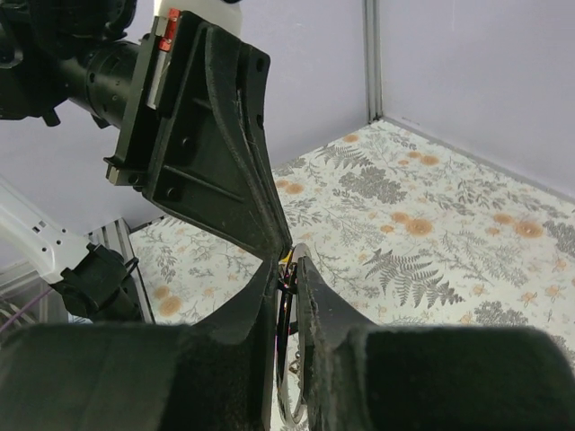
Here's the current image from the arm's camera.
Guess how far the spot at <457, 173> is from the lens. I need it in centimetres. roughly 71.6 centimetres
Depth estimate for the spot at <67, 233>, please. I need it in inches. roughly 18.4 inches
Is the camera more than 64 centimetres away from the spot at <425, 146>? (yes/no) yes
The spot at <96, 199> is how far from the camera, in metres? roughly 0.759 metres
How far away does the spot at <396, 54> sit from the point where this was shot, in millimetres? roughly 844 millimetres
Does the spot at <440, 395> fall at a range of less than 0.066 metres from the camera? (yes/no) yes
